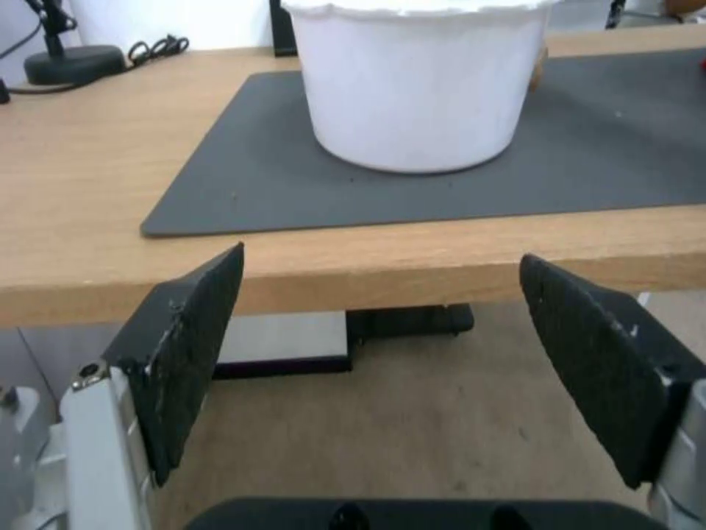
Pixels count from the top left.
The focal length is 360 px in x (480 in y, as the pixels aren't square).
which nearer pixel (87, 435) vs pixel (20, 129) = pixel (87, 435)
measured depth of pixel (625, 349) (inches) = 3
pixel (103, 426)-to-pixel (269, 42) depth gap (inches) = 27
distance camera to pixel (507, 205) (inches) = 11
pixel (515, 312) camera depth (inches) = 54
